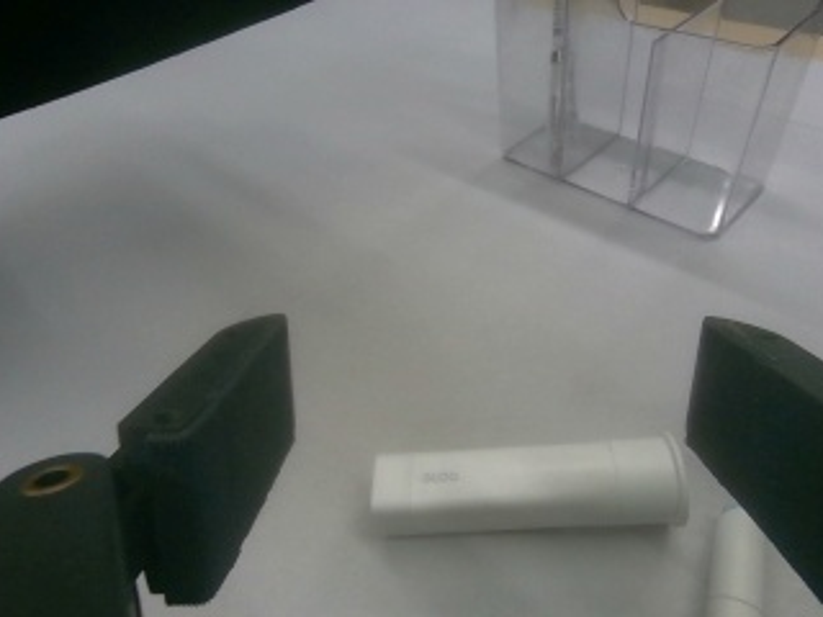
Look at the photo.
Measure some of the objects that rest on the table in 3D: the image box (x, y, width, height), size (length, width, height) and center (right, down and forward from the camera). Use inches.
1. white cylindrical tube: [370, 434, 319, 101]; [3.4, 0.8, 1.0]; [1.3, 2.2, 6.4] in

